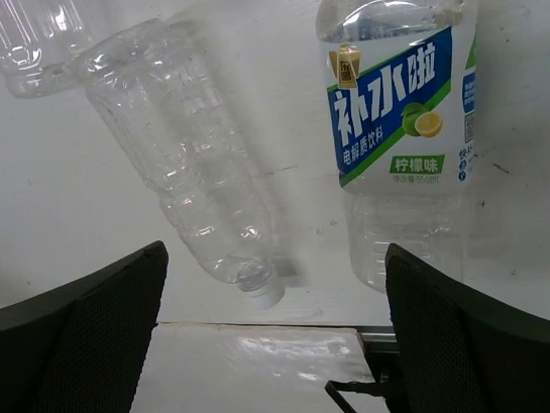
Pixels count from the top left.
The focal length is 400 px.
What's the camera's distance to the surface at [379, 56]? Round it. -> 15 centimetres.
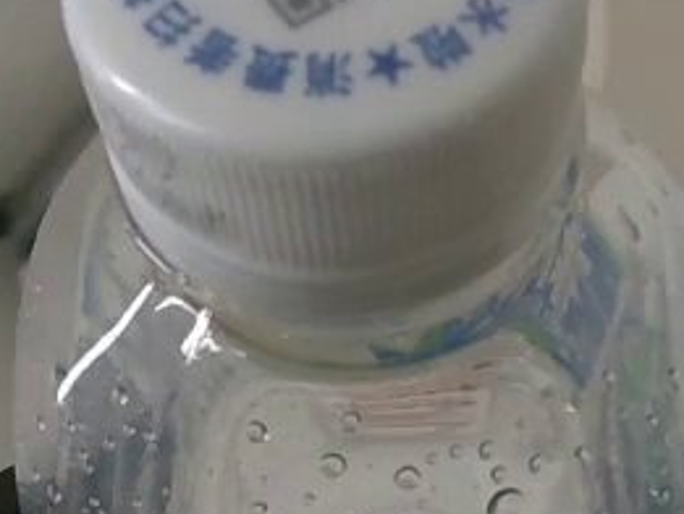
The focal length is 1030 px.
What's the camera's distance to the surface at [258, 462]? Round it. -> 9 centimetres.
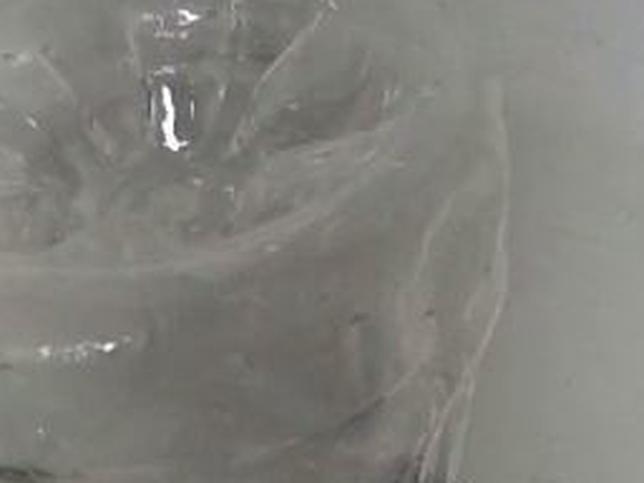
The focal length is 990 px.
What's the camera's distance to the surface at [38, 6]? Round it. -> 17 centimetres.
